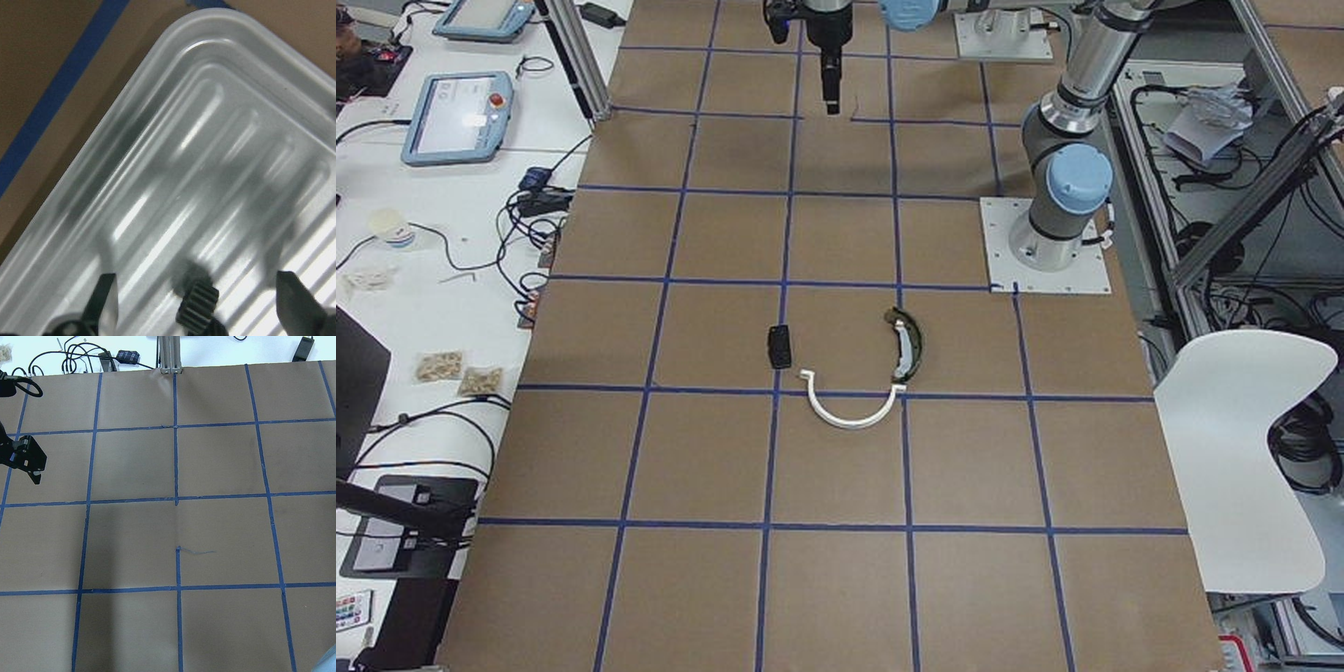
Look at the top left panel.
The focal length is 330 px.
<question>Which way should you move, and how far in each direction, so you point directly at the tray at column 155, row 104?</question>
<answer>left 0.7 inches, up 3.4 inches</answer>
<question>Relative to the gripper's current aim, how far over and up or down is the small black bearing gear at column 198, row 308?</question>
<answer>right 0.0 inches, down 0.1 inches</answer>
